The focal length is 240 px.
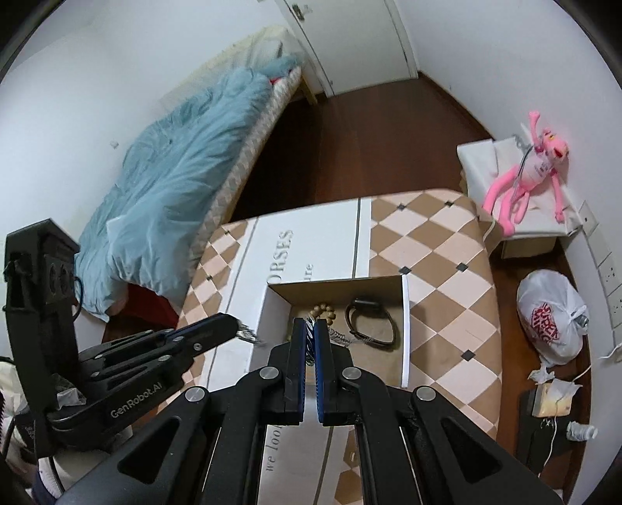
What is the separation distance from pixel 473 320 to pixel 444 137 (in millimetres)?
1233

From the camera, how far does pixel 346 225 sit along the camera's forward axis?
401mm

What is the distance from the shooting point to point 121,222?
0.51 metres

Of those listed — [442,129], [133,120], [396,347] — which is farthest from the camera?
[133,120]

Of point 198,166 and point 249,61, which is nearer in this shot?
point 198,166

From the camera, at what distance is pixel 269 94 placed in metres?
1.06

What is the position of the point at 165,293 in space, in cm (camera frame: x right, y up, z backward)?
(-33.4, -6.9, -48.4)

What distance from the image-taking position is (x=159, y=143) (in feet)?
4.72

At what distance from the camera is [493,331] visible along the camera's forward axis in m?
0.22

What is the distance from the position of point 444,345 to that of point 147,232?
618 millimetres

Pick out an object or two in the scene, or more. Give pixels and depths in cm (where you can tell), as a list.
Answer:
- pink plush toy (525,175)
- brown-and-cream checked table (439,249): 30.7 cm
- black band (369,323)

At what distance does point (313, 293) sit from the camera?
0.31 meters

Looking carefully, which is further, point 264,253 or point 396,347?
point 264,253

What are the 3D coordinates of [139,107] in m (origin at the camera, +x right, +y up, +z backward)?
(-1.753, 1.627, -1.606)

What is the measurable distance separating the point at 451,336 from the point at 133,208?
2.421 ft

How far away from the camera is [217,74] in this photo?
1.56 m

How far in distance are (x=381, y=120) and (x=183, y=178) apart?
1339 mm

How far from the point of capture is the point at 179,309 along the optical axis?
1.813 feet
